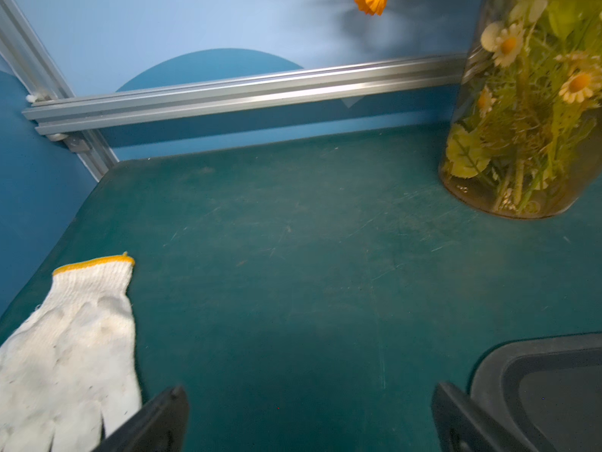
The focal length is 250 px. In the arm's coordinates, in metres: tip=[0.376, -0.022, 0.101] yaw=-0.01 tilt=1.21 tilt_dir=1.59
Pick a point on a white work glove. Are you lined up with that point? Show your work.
White work glove: at (59, 376)
Spot straight below the gripper: (322, 429)
Offset right in the picture ~ -0.195 m
Offset up in the picture ~ 0.031 m
Picture right, in the arm's axes = (cos(yaw), sin(yaw)) = (cos(-0.01), sin(-0.01)) = (1.000, -0.010)
Picture up, in the arm's axes = (-sin(yaw), cos(yaw)) = (0.010, 1.000)
Move = offset right * picture right + offset up * picture up = -0.195 * (1.000, -0.010) + 0.031 * (0.010, 1.000) = (-0.195, 0.033) m
Target = tip + move = (0.376, -0.022) + (-0.195, 0.033) = (0.181, 0.011) m
Length of the move = sqrt((-0.195)**2 + 0.033**2) = 0.198 m
Lined up (within 0.02 m)? 0.198 >= 0.02, so no
